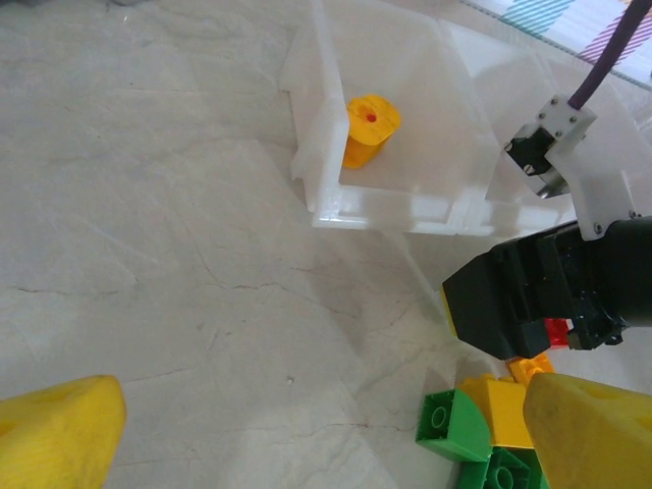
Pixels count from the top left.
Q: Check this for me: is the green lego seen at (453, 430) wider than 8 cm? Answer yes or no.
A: no
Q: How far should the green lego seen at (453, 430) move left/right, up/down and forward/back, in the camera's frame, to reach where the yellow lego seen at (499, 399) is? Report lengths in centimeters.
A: right by 3.6 cm, up by 0.9 cm and forward by 2.3 cm
